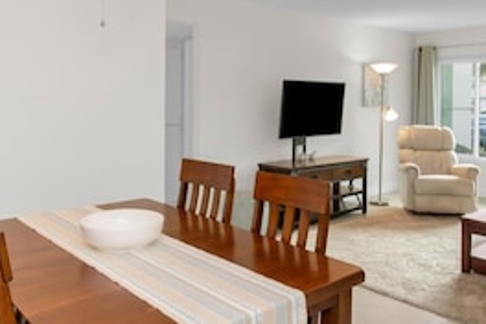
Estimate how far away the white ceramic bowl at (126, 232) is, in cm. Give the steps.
Edges: (80, 230), (164, 226)
Real size ~ 31.6 cm
Apparent size = sqrt((164 - 80)**2 + (230 - 226)**2) = 84 px
Focal length ~ 480 px
Depth = focal length * real size / apparent size = 480 * 31.6 / 84 = 180.6 cm
